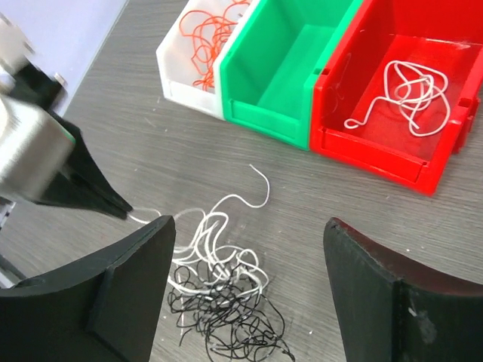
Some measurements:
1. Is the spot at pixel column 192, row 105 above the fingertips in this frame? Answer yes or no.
yes
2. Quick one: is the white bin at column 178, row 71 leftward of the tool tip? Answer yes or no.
yes
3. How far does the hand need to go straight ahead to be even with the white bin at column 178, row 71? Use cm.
roughly 32.7 cm
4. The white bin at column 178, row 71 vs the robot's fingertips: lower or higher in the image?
higher
